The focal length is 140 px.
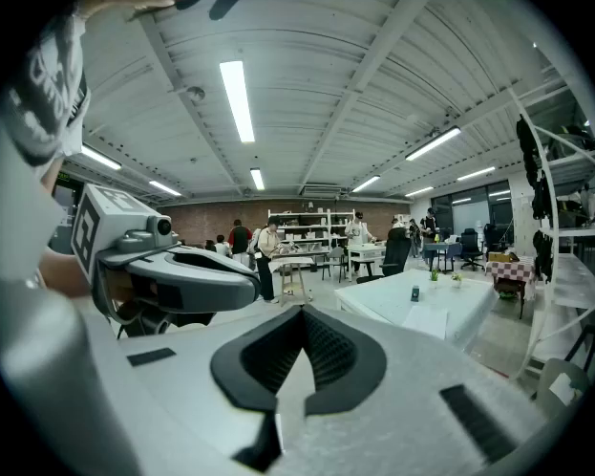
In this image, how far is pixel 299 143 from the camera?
2537 millimetres

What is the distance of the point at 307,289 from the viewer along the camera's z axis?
294.5 centimetres

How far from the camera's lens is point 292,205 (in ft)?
16.245

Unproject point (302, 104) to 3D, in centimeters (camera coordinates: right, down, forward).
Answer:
(5.9, -188.0, 157.8)

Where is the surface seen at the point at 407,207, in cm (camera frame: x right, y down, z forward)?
(466.4, -125.8, 513.1)

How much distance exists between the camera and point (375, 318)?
1.554ft

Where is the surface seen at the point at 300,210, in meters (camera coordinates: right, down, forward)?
(0.100, -0.959, 4.982)

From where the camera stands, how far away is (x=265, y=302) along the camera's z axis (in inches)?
90.46

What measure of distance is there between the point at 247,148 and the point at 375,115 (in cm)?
241.2

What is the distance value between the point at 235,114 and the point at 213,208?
4025 mm

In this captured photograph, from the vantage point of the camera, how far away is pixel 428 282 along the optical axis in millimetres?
695

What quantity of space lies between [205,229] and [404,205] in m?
7.817

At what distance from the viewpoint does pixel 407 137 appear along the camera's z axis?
2031mm

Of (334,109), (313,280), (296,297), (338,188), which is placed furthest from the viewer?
(338,188)

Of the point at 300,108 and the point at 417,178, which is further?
the point at 417,178

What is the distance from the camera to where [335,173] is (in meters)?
3.902

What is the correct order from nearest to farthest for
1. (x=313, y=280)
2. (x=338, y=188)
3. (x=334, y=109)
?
(x=334, y=109) < (x=313, y=280) < (x=338, y=188)

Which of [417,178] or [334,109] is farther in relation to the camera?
[417,178]

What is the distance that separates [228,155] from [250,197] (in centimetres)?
205.2

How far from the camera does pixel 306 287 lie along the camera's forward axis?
3.046 m

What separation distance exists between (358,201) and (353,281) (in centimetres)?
326.1

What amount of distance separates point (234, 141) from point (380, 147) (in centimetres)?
301.1

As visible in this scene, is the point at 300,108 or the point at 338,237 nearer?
the point at 300,108
